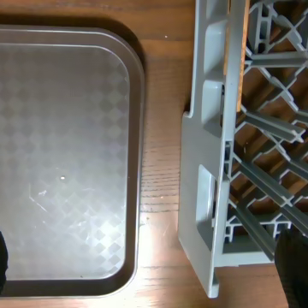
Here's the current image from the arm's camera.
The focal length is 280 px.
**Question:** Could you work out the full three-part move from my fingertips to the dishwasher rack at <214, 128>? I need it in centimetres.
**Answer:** Travel 6.0 cm right, 0.1 cm up and 12.7 cm forward.

